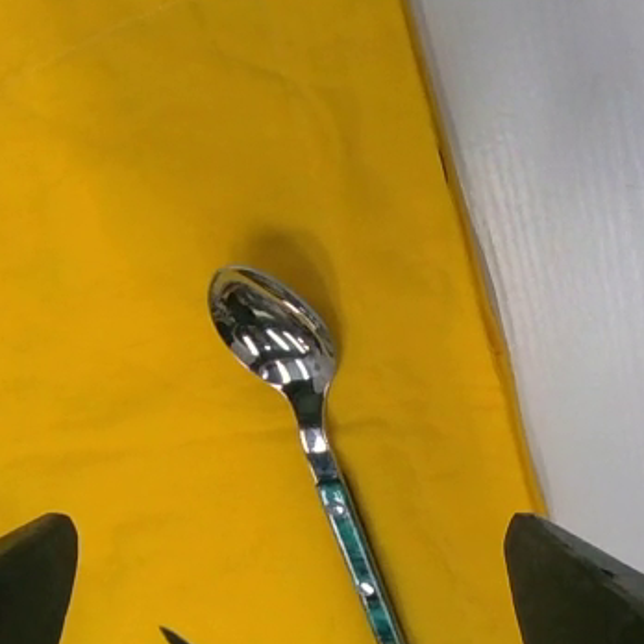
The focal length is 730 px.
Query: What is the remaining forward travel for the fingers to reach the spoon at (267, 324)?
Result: roughly 0.102 meters
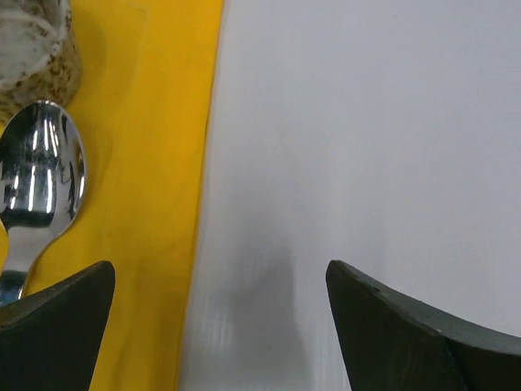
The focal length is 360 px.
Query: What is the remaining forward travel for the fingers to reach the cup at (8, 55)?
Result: roughly 0.094 meters
